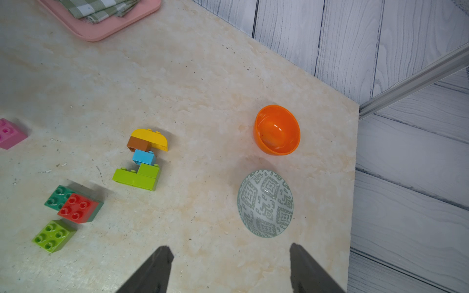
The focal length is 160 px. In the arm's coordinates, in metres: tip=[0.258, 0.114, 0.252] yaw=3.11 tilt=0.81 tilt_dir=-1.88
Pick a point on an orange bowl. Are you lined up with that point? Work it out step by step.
Orange bowl: pixel (277, 135)
Going straight down, the gripper lands at: (197, 222)
Offset right in the image ~ 0.170 m
Offset up in the image ~ 0.178 m
Image right, in the arm's axes = (cos(yaw), sin(yaw)) = (cos(3.11), sin(3.11)) = (-1.000, 0.032)
Image up, in the arm's axes = (-sin(yaw), cos(yaw)) = (-0.032, -1.000)
Move = offset right * image right + offset up * image up = 0.170 * (-1.000, 0.032) + 0.178 * (-0.032, -1.000) = (-0.176, -0.173) m
Goal = tip + move = (0.258, 0.114) + (-0.176, -0.173) = (0.082, -0.059) m
Length of the move = sqrt((-0.176)**2 + (-0.173)**2) = 0.247 m
Lined up (within 0.02 m)? 0.247 >= 0.02, so no
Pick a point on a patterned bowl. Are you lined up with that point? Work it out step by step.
Patterned bowl: pixel (264, 193)
Going straight down, the gripper lands at: (197, 222)
Offset right in the image ~ 0.135 m
Offset up in the image ~ 0.053 m
Image right, in the arm's axes = (cos(yaw), sin(yaw)) = (cos(3.11), sin(3.11)) = (-1.000, 0.032)
Image up, in the arm's axes = (-sin(yaw), cos(yaw)) = (-0.032, -1.000)
Move = offset right * image right + offset up * image up = 0.135 * (-1.000, 0.032) + 0.053 * (-0.032, -1.000) = (-0.137, -0.049) m
Goal = tip + move = (0.258, 0.114) + (-0.137, -0.049) = (0.121, 0.065) m
Length of the move = sqrt((-0.137)**2 + (-0.049)**2) = 0.145 m
Lined up (within 0.02 m)? 0.145 >= 0.02, so no
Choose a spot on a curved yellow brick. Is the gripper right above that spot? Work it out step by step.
Curved yellow brick: pixel (145, 134)
Going straight down, the gripper lands at: (197, 222)
Offset right in the image ~ -0.107 m
Offset up in the image ~ 0.142 m
Image right, in the arm's axes = (cos(yaw), sin(yaw)) = (cos(3.11), sin(3.11)) = (-1.000, 0.032)
Image up, in the arm's axes = (-sin(yaw), cos(yaw)) = (-0.032, -1.000)
Move = offset right * image right + offset up * image up = -0.107 * (-1.000, 0.032) + 0.142 * (-0.032, -1.000) = (0.102, -0.145) m
Goal = tip + move = (0.258, 0.114) + (0.102, -0.145) = (0.360, -0.031) m
Length of the move = sqrt(0.102**2 + (-0.145)**2) = 0.177 m
Lined up (within 0.02 m)? 0.177 >= 0.02, so no
